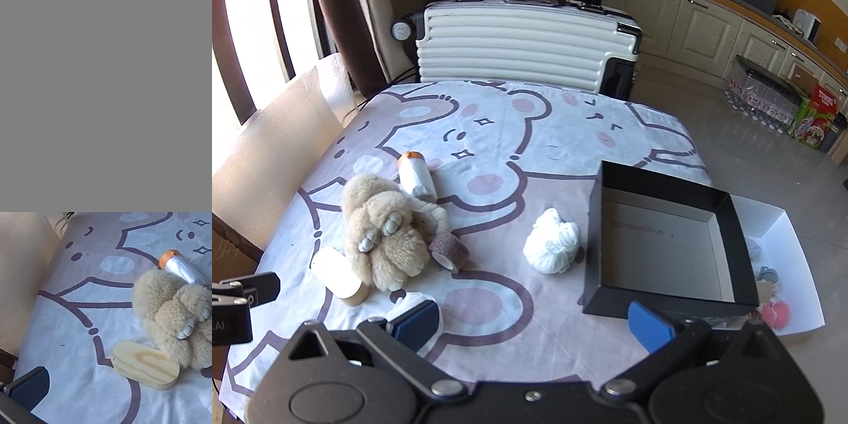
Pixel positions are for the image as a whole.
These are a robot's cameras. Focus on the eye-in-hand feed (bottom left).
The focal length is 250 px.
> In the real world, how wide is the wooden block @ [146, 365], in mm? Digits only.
48
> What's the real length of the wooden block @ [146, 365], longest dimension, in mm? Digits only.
94
